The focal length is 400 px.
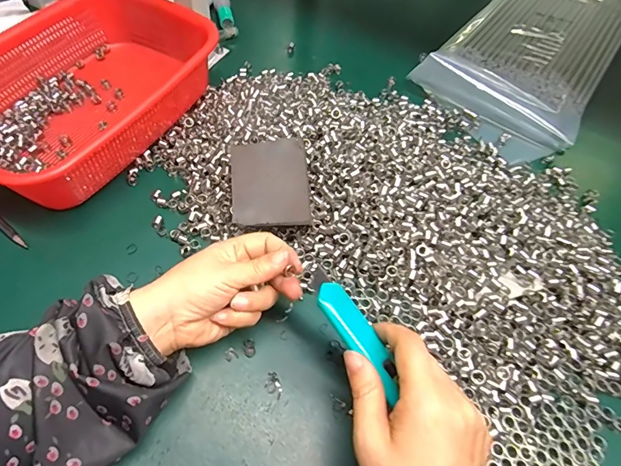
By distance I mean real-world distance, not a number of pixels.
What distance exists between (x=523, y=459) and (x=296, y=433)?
162 mm

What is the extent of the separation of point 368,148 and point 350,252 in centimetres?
11.3

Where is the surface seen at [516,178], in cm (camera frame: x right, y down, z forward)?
(22.4, -6.0, 45.7)

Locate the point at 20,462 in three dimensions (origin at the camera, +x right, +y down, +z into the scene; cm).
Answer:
(-18.3, 14.5, 24.0)

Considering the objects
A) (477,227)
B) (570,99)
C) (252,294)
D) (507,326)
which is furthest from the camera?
(570,99)

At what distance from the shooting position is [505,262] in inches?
15.15

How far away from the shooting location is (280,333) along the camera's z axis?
1.099ft

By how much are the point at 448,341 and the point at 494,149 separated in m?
0.258

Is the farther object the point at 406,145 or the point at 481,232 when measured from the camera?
the point at 406,145

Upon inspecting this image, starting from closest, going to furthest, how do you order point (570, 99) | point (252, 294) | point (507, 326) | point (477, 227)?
point (252, 294) → point (507, 326) → point (477, 227) → point (570, 99)

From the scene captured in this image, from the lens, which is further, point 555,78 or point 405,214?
point 555,78

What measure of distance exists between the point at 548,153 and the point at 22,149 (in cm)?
59.6

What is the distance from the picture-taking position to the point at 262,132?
40.6cm

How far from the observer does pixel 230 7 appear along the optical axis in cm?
60.6

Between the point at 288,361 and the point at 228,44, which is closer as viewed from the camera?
the point at 288,361

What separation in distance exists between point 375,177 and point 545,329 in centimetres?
19.5

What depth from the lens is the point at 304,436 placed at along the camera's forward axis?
29.5cm

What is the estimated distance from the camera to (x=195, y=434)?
286mm

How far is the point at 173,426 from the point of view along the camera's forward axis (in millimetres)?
287

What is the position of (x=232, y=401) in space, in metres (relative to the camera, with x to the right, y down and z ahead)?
(-0.060, 0.128, 0.302)

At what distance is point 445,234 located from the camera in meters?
0.380

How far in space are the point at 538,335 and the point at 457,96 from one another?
32.1cm

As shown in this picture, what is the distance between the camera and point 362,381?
0.247 meters
